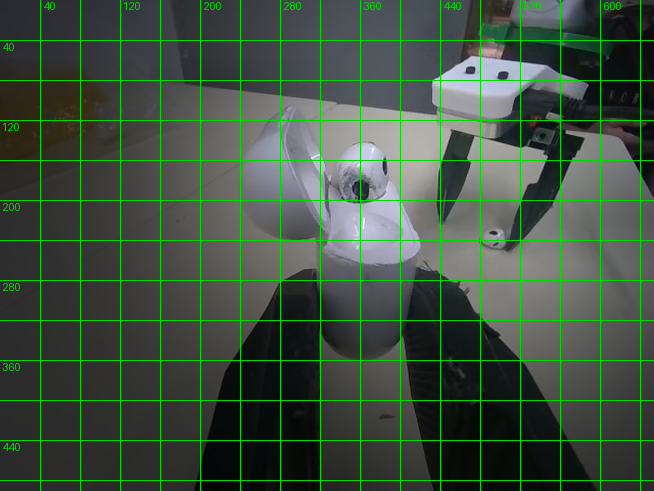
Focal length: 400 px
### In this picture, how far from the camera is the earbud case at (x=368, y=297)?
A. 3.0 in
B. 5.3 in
A

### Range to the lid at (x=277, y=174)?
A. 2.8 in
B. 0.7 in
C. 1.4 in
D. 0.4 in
A

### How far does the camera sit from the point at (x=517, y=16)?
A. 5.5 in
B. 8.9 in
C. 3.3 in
B

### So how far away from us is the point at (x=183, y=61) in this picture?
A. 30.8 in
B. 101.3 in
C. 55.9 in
A

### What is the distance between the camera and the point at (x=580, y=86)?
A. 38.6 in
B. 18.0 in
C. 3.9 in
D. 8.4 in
D

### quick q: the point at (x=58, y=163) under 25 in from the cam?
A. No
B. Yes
B

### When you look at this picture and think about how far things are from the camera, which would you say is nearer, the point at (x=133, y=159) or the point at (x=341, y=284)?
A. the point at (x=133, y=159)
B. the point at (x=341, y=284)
B

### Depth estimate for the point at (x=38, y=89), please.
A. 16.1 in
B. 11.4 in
A

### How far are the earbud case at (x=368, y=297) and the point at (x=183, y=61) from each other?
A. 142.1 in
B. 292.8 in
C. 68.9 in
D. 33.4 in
D

